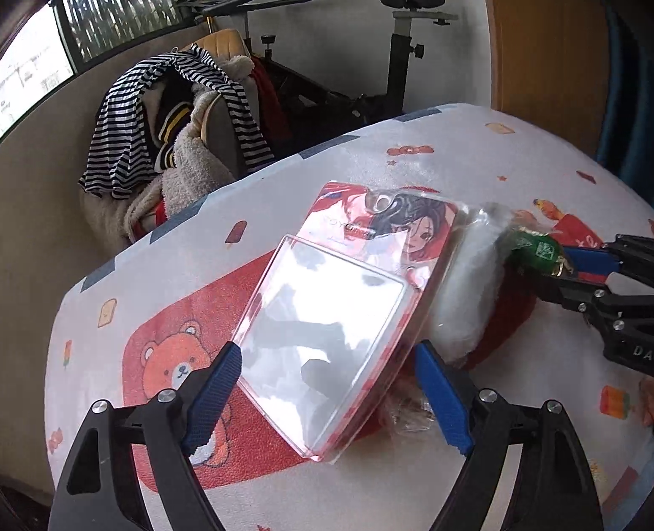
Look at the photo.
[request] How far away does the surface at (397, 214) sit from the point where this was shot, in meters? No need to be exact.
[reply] The camera is 0.14 m from the surface at (397, 214).
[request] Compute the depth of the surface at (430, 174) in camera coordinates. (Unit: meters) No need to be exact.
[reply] The surface at (430, 174) sits about 0.26 m away.
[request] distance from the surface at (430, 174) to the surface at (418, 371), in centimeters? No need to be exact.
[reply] Looks like 23 cm.
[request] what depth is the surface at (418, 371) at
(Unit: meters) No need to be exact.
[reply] Somewhere near 0.10 m.
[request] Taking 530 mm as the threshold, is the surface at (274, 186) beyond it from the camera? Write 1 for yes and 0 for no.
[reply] 0
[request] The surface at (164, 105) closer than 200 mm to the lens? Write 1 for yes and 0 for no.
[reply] 0
